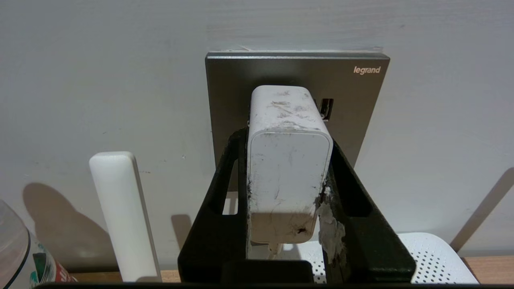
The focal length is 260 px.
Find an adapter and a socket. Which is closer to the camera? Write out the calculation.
Adapter: pixel (286, 160), depth ≈ 9.3 cm
Socket: pixel (297, 72), depth ≈ 12.1 cm
Comparison: 9.3 < 12.1
Closer: adapter
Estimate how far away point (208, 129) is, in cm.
15.1
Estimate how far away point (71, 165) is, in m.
0.163
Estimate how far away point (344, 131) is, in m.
0.144
